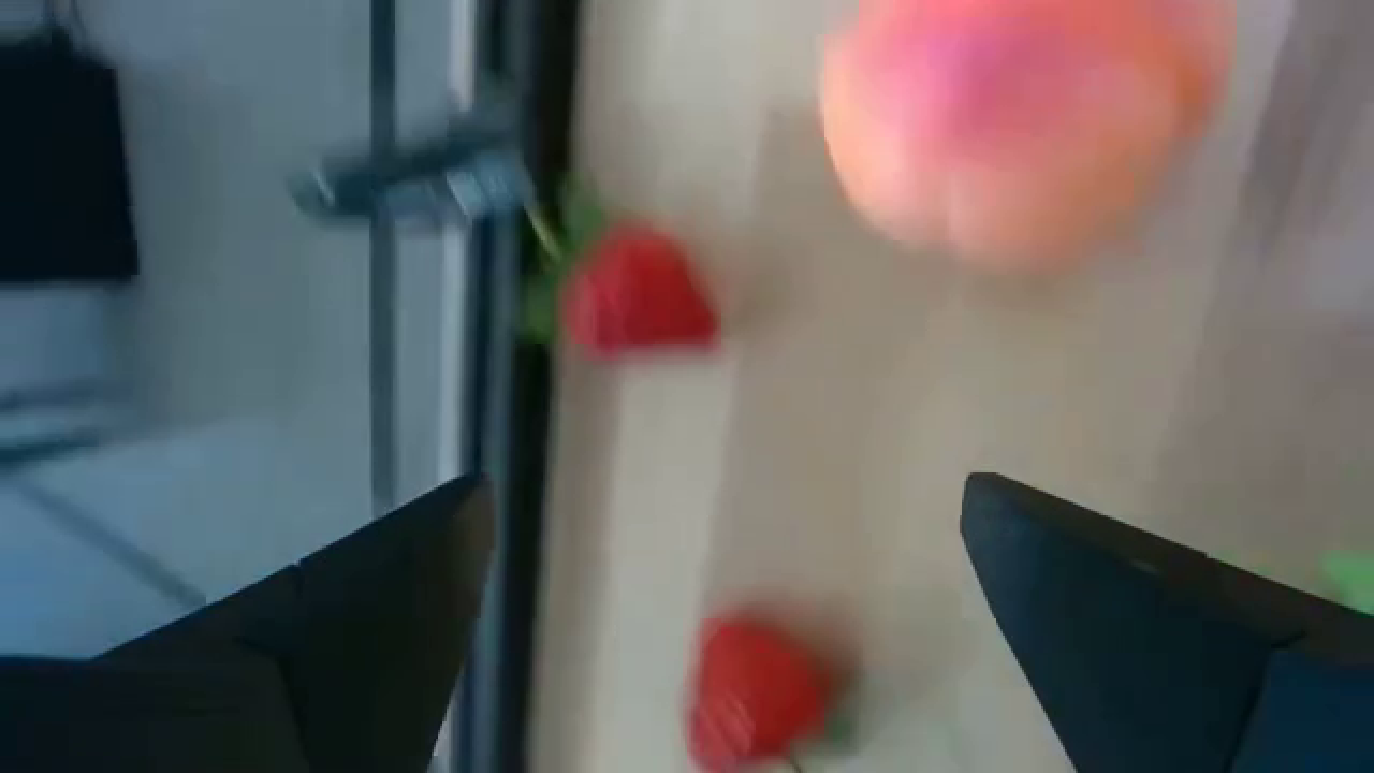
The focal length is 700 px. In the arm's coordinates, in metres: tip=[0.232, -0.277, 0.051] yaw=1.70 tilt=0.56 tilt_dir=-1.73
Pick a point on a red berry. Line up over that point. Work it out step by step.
Red berry: at (636, 308)
Where the gripper would land: (863, 424)
Offset right in the picture ≈ -0.044 m
Offset up in the picture ≈ 0.026 m
Picture right, in the arm's axes = (cos(yaw), sin(yaw)) = (cos(1.70), sin(1.70)) = (-0.129, 0.992)
Picture up, in the arm's axes = (-sin(yaw), cos(yaw)) = (-0.992, -0.129)
Move = offset right × picture right + offset up × picture up = -0.044 × (-0.129, 0.992) + 0.026 × (-0.992, -0.129) = (-0.020, -0.047) m
Target = tip + move = (0.232, -0.277) + (-0.020, -0.047) = (0.212, -0.324) m
Distance to move = √((-0.020)² + (-0.047)²) = 0.051 m
Lined up before the move (within 0.02 m)? 0.051 ≥ 0.02, so no
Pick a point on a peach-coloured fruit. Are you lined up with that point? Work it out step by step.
Peach-coloured fruit: at (1014, 108)
Where the gripper would land: (863, 424)
Offset right in the picture ≈ 0.030 m
Offset up in the picture ≈ 0.059 m
Picture right, in the arm's axes = (cos(yaw), sin(yaw)) = (cos(1.70), sin(1.70)) = (-0.129, 0.992)
Picture up, in the arm's axes = (-sin(yaw), cos(yaw)) = (-0.992, -0.129)
Move = offset right × picture right + offset up × picture up = 0.030 × (-0.129, 0.992) + 0.059 × (-0.992, -0.129) = (-0.062, 0.022) m
Target = tip + move = (0.232, -0.277) + (-0.062, 0.022) = (0.170, -0.255) m
Distance to move = √((-0.062)² + 0.022²) = 0.066 m
Lined up (within 0.02 m)? 0.066 ≥ 0.02, so no
